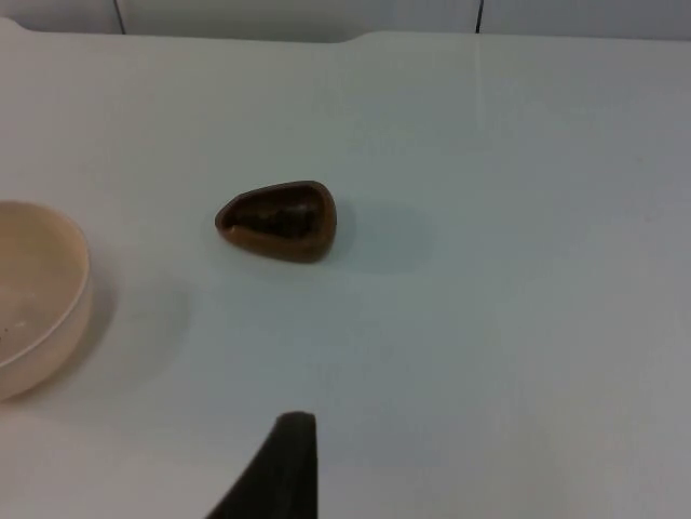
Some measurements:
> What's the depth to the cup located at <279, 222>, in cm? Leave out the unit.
52.1
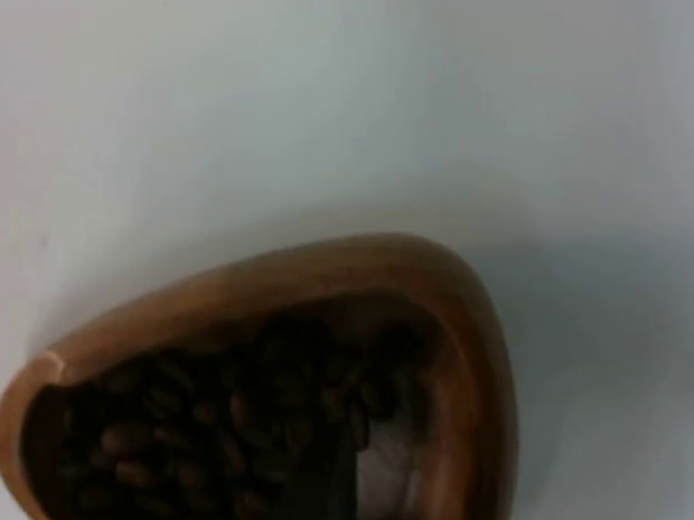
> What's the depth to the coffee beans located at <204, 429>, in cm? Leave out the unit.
13.4
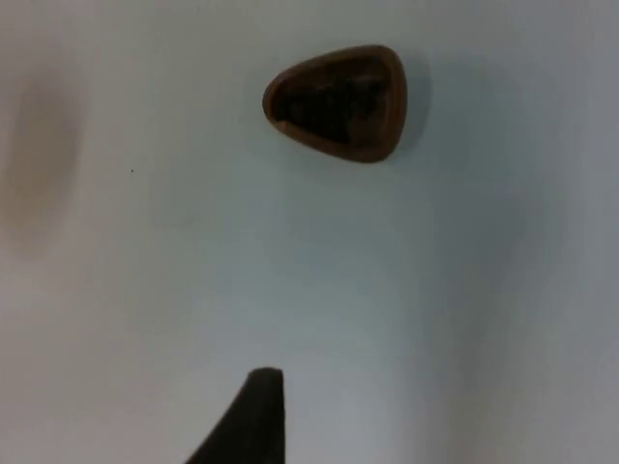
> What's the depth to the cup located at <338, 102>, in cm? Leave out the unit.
39.6
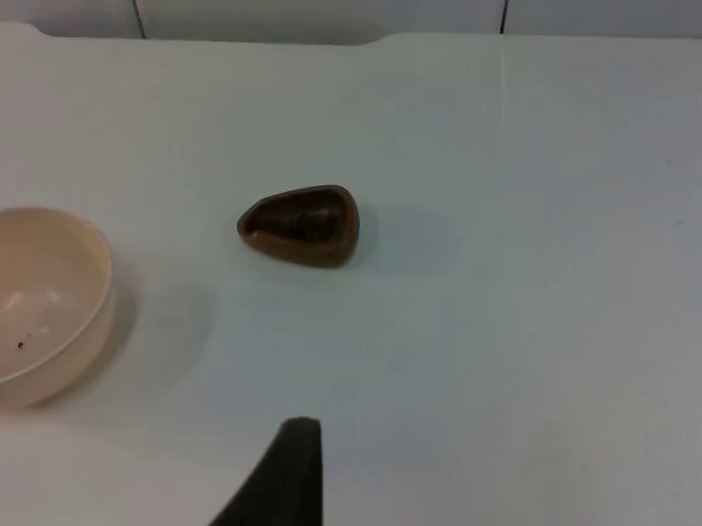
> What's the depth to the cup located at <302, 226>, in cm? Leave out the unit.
52.4
